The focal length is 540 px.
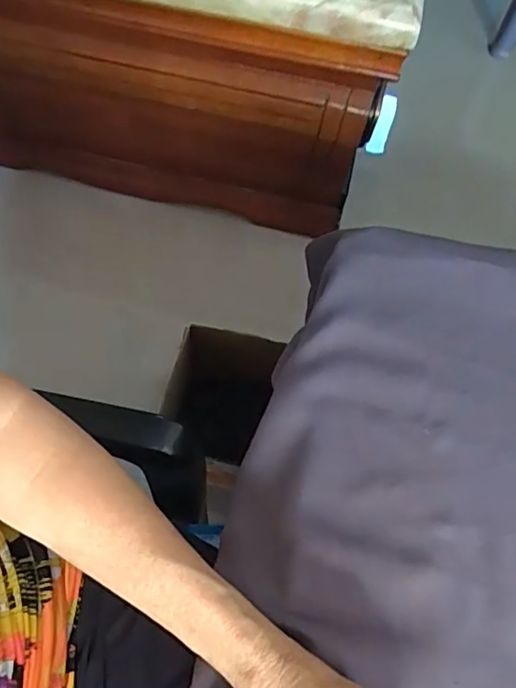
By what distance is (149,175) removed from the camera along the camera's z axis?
3.794 feet

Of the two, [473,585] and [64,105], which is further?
[64,105]

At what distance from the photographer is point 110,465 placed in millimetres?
314

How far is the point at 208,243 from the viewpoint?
4.056 feet

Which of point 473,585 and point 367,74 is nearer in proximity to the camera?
point 473,585

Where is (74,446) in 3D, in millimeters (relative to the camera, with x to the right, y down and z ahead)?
(-107, 60, 306)

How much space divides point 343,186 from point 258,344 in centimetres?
42.6

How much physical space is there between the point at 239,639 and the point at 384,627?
102 millimetres

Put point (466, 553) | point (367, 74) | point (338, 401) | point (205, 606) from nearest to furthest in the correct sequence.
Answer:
point (205, 606) → point (466, 553) → point (338, 401) → point (367, 74)

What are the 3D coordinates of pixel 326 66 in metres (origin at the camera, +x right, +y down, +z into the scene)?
(0.102, -0.426, 0.837)

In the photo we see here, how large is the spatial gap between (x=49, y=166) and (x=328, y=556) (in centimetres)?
118.9

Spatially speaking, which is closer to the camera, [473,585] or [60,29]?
[473,585]

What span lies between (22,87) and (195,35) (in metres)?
0.437

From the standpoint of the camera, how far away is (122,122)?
1050 mm

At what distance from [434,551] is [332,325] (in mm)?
175

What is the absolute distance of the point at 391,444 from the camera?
392 mm

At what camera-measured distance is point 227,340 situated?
82.8cm

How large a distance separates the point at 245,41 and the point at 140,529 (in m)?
0.776

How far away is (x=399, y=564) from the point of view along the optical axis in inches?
13.85

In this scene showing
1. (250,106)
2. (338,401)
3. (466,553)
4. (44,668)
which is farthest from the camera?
(250,106)

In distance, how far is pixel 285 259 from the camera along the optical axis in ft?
3.908

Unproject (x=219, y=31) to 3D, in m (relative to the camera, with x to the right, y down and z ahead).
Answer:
(-0.062, -0.476, 0.817)

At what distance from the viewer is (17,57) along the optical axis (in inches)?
38.44
